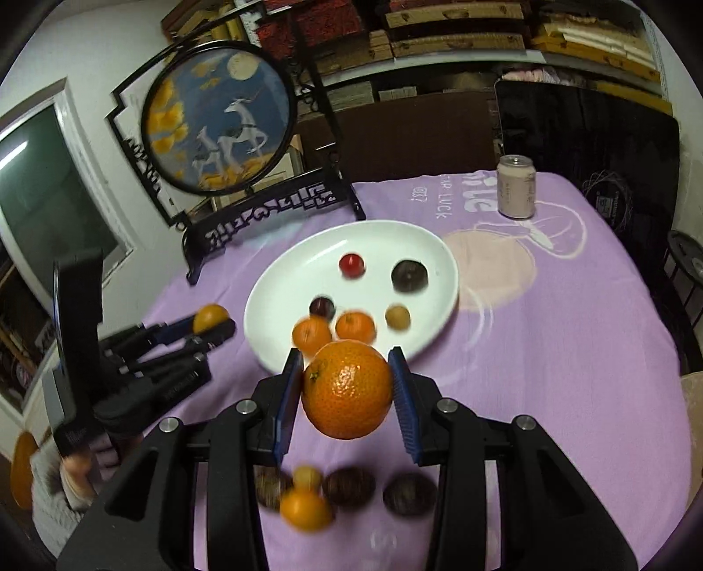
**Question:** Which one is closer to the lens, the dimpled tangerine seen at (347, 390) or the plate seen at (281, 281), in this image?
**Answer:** The dimpled tangerine

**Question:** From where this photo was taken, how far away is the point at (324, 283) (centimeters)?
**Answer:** 36.1 cm

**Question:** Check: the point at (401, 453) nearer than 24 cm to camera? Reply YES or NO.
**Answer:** YES

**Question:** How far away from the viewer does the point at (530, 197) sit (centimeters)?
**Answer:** 32.4 cm

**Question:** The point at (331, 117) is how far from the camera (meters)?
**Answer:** 0.411 m

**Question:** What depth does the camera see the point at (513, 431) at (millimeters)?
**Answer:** 65 mm

